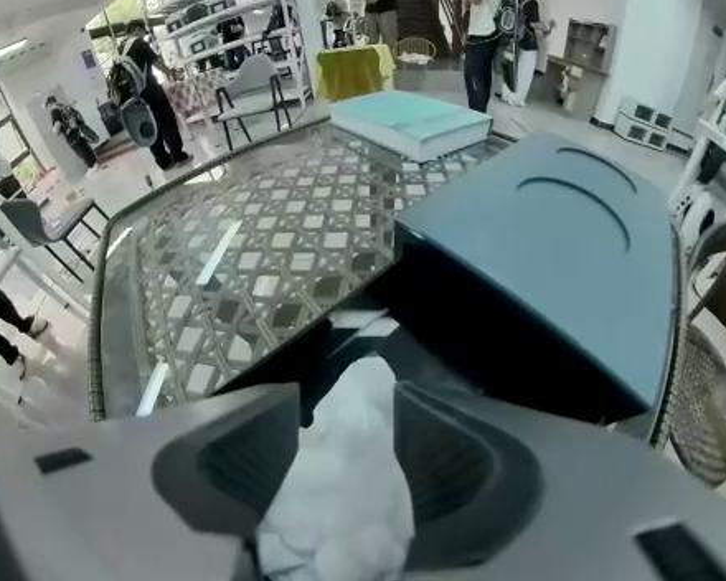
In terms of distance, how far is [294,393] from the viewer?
94 mm

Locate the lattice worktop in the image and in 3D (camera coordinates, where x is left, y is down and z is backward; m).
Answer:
(253, 253), at (0.110, -0.036, -0.234)

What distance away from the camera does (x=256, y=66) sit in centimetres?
136.6

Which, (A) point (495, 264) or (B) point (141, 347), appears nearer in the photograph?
(A) point (495, 264)

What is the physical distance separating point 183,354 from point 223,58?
4.31 meters

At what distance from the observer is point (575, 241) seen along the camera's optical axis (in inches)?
4.52

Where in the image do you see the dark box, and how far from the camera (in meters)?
[550, 253], 0.111 meters

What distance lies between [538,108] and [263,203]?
385.4cm

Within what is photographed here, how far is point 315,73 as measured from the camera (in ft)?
5.15

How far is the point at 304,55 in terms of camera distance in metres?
2.39

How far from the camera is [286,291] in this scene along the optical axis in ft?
0.68

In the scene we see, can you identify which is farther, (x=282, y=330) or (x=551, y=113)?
(x=551, y=113)

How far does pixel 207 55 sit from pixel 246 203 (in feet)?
13.77

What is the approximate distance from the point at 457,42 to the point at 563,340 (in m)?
5.32

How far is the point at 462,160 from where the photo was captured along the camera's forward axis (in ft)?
1.04

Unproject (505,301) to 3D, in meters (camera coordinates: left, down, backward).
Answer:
(-0.063, 0.006, -0.103)

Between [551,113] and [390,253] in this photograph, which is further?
[551,113]

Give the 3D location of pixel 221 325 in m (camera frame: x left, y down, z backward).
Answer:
(0.116, 0.031, -0.188)

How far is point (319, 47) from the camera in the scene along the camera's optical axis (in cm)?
232.2
